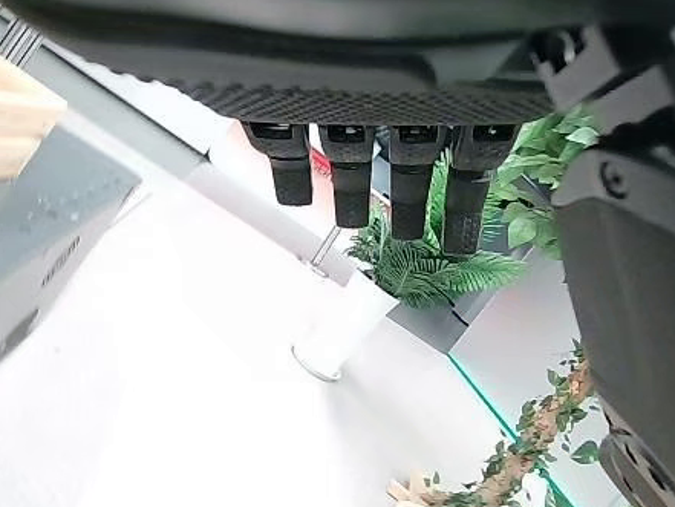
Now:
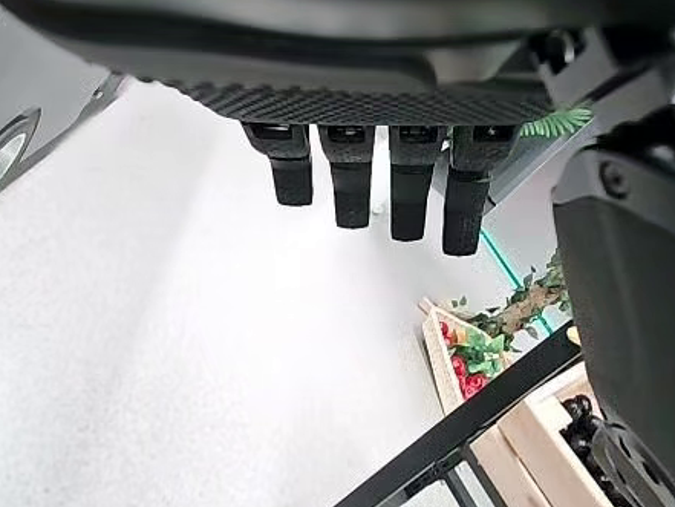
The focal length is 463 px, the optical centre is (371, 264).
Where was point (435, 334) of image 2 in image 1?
out of view
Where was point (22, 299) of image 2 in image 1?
out of view
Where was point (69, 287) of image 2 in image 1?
out of view
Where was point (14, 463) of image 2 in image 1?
out of view
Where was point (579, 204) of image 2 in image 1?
on the gripper
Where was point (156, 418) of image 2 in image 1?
out of view
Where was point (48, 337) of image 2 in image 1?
out of view
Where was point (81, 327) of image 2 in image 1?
out of view
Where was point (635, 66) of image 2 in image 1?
on the gripper
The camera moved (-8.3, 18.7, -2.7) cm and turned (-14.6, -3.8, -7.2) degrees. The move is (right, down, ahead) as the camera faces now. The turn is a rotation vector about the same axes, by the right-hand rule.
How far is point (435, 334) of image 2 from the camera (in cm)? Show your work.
In image 1: out of view, so can't triangulate
Depth ≈ 137.9 cm
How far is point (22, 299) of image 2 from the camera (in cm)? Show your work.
In image 1: out of view, so can't triangulate
Depth ≈ 60.1 cm
